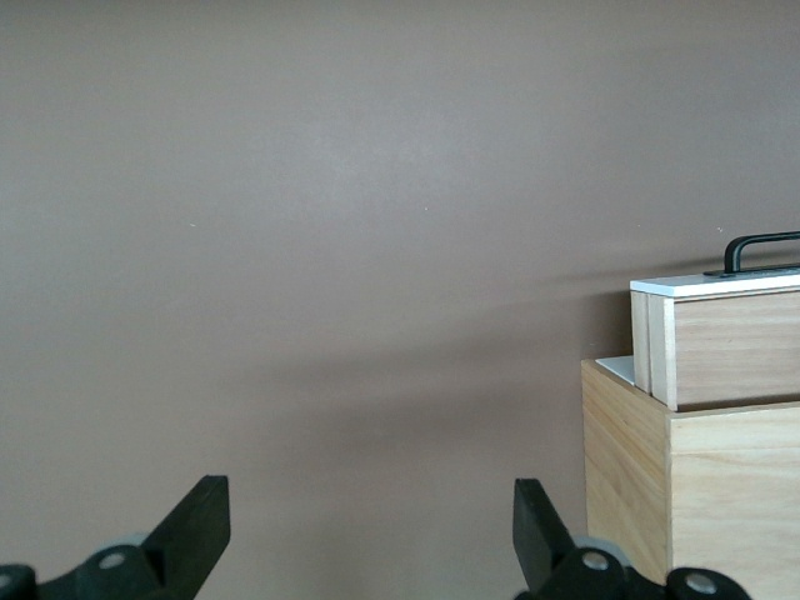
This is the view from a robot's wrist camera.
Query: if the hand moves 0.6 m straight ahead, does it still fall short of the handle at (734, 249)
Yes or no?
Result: No.
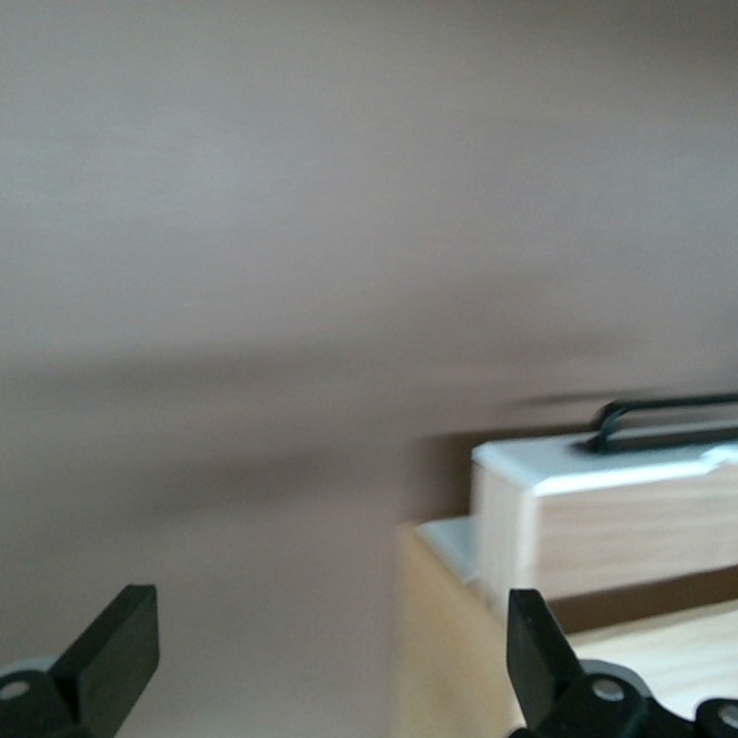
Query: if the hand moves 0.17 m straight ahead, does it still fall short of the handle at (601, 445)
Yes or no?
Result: Yes.
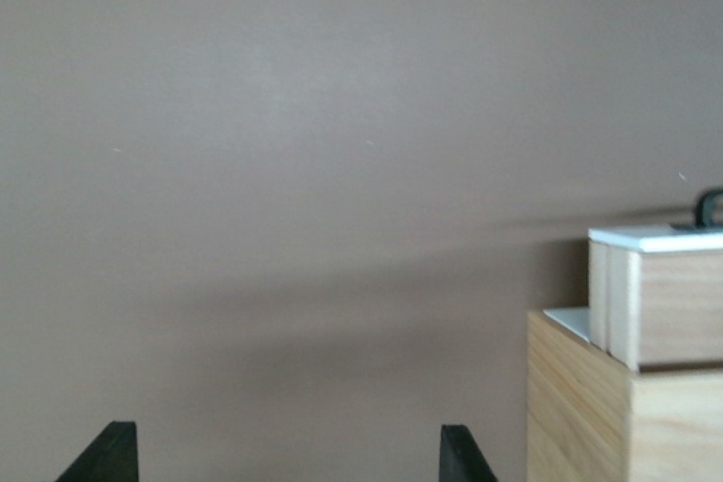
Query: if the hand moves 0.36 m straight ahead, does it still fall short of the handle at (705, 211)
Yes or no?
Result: No.
